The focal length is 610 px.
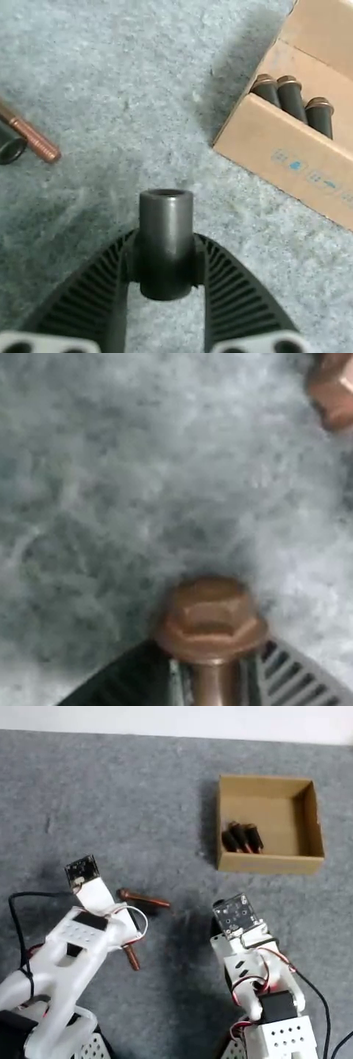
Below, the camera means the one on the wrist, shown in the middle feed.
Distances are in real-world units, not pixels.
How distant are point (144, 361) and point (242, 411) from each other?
0.020 meters

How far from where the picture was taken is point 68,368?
0.113 metres

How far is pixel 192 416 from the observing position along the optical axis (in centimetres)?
11.6

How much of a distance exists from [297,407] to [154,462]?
2.9cm

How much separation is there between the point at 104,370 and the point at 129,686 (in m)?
0.057

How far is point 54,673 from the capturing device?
0.125 m

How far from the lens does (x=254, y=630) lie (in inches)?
4.42

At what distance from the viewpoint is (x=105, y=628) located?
0.124 meters

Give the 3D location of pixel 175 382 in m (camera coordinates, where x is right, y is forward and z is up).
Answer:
(0.000, 0.114, 0.027)

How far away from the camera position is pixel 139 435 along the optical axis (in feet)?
0.380

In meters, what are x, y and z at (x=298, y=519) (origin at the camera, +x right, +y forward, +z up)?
(0.024, 0.121, 0.002)

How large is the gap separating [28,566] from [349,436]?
6.7cm

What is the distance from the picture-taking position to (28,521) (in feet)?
0.387

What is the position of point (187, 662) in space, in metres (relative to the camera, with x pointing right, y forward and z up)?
(0.002, 0.114, -0.025)

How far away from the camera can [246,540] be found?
4.78 inches

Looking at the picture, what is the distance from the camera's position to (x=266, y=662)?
11.1cm

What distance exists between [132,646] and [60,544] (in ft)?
0.083
